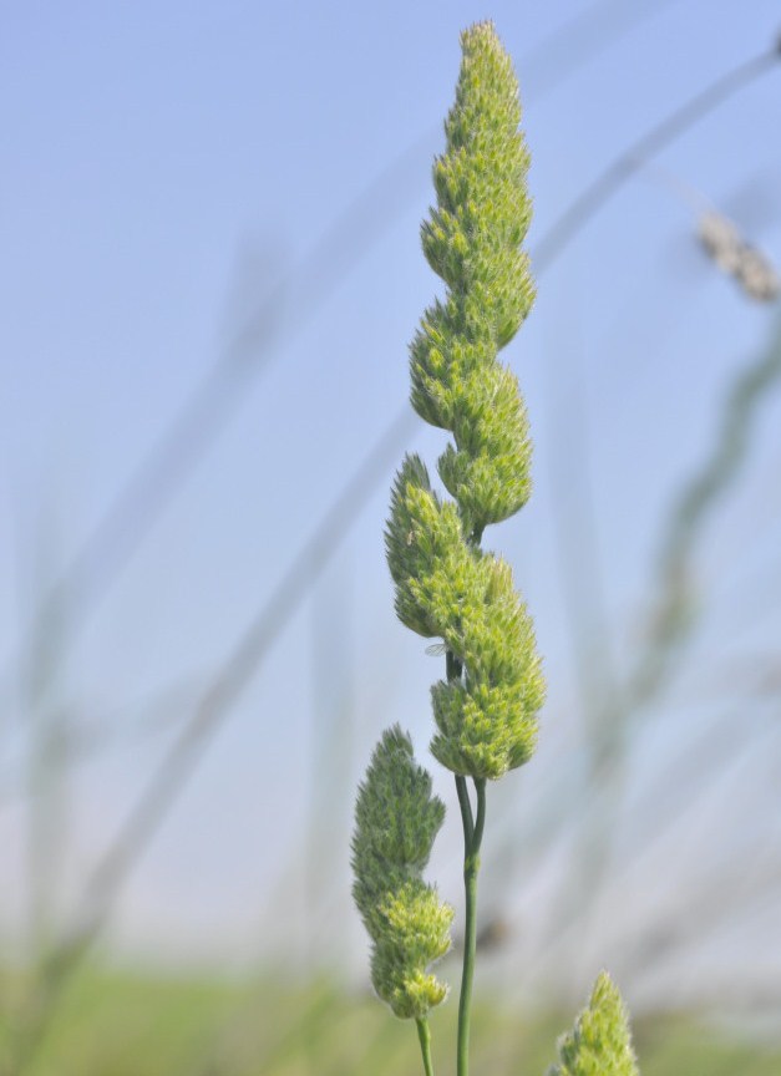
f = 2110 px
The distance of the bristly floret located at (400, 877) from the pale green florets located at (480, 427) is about fifty-six millimetres.
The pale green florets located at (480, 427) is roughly fourteen millimetres across.
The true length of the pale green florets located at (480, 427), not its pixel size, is ninety-three millimetres.
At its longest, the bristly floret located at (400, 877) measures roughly thirty-five millimetres.
